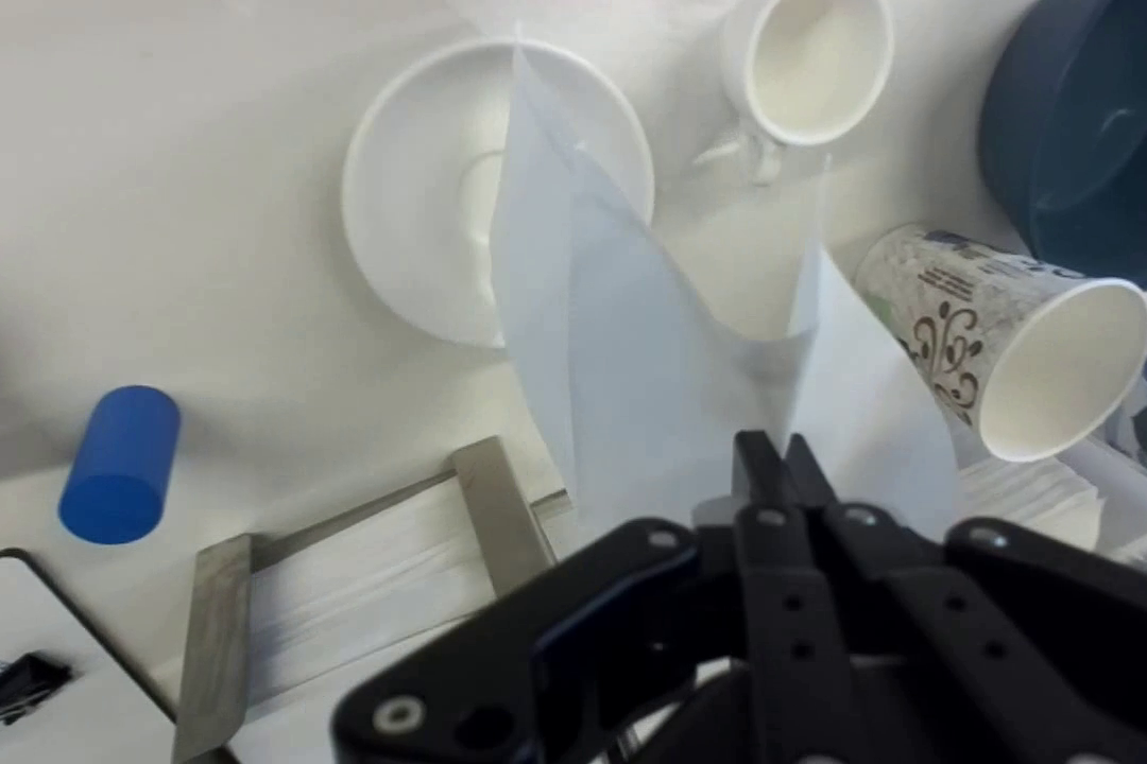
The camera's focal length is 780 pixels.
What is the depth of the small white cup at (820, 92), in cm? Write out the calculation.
True span ≈ 6.0 cm
Edges: (726, 92), (880, 92)
Span in pixels = 880 − 726 = 154 px
Distance from the camera = focal length × true span / span in pixels = 780 × 6.0 / 154 = 30.4 cm
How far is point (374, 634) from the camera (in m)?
0.293
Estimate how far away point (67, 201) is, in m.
0.260
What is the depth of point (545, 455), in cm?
38.5
